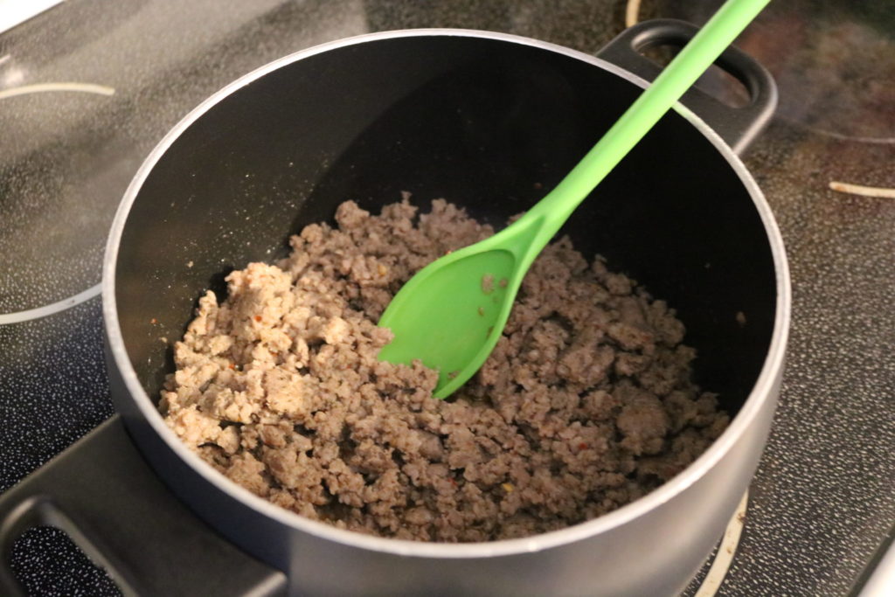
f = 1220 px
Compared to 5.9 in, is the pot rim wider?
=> yep
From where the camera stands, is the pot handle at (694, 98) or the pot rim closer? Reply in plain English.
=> Of the pot handle at (694, 98) and the pot rim, the lower depth value goes to the pot rim.
